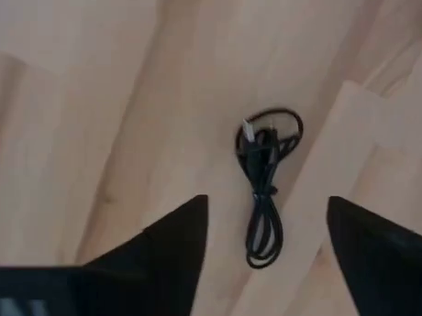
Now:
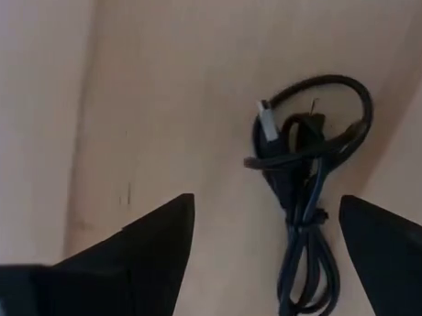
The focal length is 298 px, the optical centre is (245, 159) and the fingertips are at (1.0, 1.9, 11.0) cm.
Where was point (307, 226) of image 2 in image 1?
[266, 196]
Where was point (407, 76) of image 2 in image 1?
[320, 110]
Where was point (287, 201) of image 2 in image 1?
[254, 179]
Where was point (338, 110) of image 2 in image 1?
[284, 126]
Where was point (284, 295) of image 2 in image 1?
[249, 246]
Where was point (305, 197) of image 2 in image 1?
[265, 177]
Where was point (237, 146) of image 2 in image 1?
[221, 143]
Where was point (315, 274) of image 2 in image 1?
[267, 231]
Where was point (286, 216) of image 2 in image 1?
[252, 188]
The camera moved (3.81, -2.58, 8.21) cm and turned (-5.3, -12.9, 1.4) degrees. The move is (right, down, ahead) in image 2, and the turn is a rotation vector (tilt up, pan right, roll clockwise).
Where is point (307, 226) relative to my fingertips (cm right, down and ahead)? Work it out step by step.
In image 1: (266, 196)
Lens distortion: small
Corrected for the turn = (266, 196) rotated by (5.3, 12.9, -1.4) degrees = (336, 168)
Parallax in y = 168 - 226 = -58 px
Pixels from centre = 168 - 159 = 9 px
Depth = (focal length * move down - pixels from centre * move ahead) / parallax = (298 * (-2.58) - 9 * 8.21) / (-58) = (-768.84 - 73.89) / (-58) = -842.73 / (-58) = 14.5 cm
Right of the camera = (x - centre x) * depth / focal length = (307 - 245) * 14.5 / 298 = 3.0 cm
Down from the camera = (y - centre y) * depth / focal length = (226 - 159) * 14.5 / 298 = 3.3 cm
From the fingertips = (right, down, depth) - fingertips = (3.0, 3.3, 14.5) - (1.0, 1.9, 11.0) = (2.0, 1.4, 3.5) cm
Would closing now pinch that exact spot? no
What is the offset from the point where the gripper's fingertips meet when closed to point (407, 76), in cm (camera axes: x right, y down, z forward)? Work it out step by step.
In image 1: (320, 110)
Lens distortion: small
Corrected for the turn = (320, 110) rotated by (5.3, 12.9, -1.4) degrees = (398, 72)
Parallax in x = 398 - 407 = -9 px, too small to triangulate
Depth by eye ≈ 12.4 cm
Right of the camera = (x - centre x) * depth / focal length = (407 - 245) * 12.4 / 298 = 6.7 cm
Down from the camera = (y - centre y) * depth / focal length = (76 - 159) * 12.4 / 298 = -3.5 cm
From the fingertips = (right, down, depth) - fingertips = (6.7, -3.5, 12.4) - (1.0, 1.9, 11.0) = (5.7, -5.4, 1.4) cm
Would closing now pinch that exact spot? no
